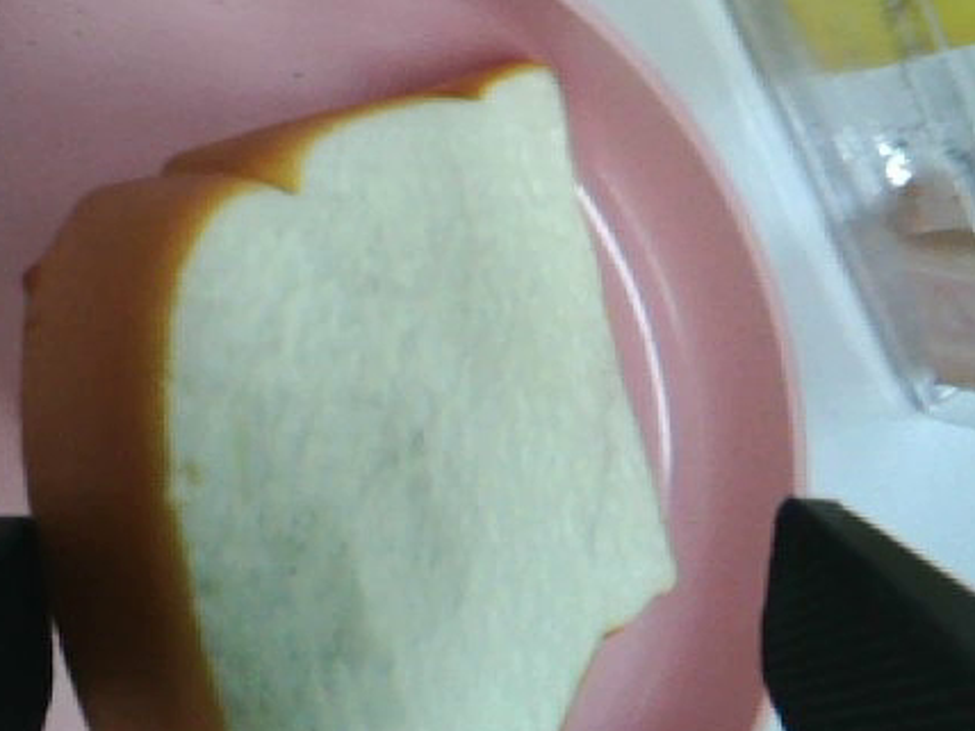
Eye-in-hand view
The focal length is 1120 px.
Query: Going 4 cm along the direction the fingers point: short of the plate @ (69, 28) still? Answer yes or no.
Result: yes
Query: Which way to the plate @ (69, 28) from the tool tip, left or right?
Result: left
